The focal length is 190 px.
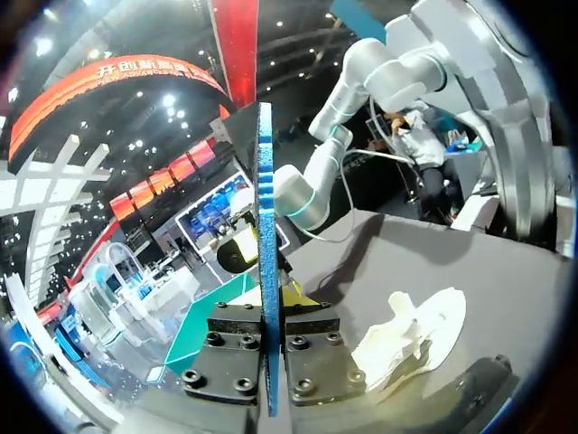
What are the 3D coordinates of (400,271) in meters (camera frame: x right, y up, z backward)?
(0.311, -0.146, -0.421)

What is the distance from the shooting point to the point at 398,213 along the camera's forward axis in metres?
2.032

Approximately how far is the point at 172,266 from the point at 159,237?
3.425 ft

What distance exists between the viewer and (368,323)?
1.144 ft

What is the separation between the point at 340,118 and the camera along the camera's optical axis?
48.3 cm

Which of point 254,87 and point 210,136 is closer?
point 254,87

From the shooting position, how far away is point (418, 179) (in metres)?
1.392

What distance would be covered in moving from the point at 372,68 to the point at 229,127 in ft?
7.998

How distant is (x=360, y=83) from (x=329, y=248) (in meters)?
0.648

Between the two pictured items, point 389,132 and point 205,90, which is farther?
point 205,90

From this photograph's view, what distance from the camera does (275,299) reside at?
0.080m

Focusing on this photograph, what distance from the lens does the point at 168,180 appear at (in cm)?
516.1

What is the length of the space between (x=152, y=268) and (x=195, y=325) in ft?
18.784

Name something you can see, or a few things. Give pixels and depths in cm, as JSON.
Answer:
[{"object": "sneaker", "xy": [411, 339], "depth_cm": 16.9}, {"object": "insole", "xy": [265, 217], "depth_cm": 8.2}]

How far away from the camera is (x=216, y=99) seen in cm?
426.8

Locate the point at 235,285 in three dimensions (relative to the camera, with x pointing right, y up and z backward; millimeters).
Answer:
(-187, -270, -701)

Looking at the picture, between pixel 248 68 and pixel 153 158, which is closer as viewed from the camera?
pixel 248 68

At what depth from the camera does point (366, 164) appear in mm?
2445
